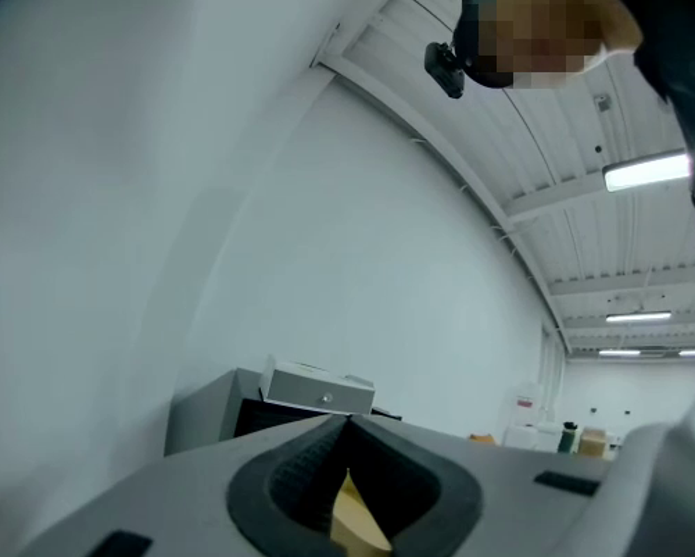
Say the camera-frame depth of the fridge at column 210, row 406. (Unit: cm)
about 53.2 cm
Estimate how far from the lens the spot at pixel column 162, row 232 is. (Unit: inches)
about 20.2 in
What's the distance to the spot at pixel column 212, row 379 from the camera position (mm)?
about 560 mm
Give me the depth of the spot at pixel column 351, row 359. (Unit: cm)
about 83.8 cm
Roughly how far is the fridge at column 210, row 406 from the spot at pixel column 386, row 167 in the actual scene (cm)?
about 143.7 cm
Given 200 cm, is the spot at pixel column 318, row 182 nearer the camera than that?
yes
